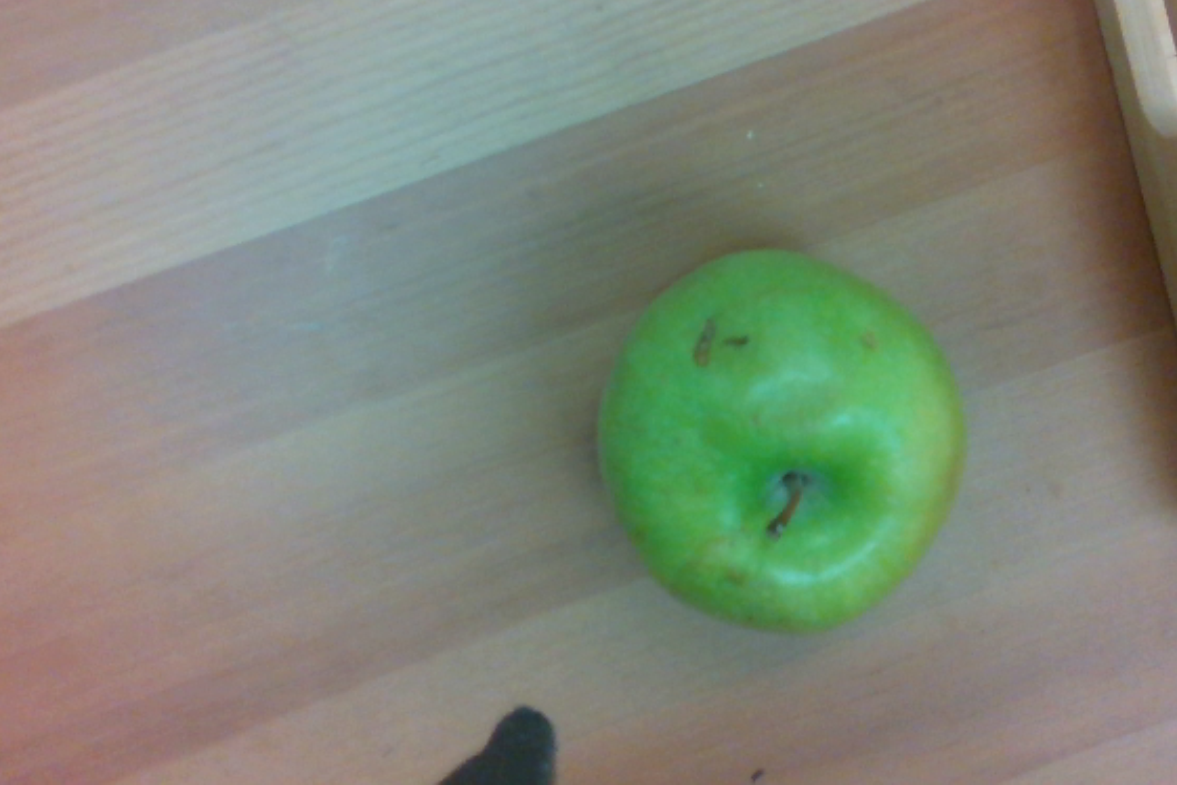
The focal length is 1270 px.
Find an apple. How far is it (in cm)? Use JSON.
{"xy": [781, 435], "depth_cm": 21.8}
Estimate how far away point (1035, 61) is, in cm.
27.8
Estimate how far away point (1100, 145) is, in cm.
27.9
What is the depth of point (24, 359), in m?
0.267
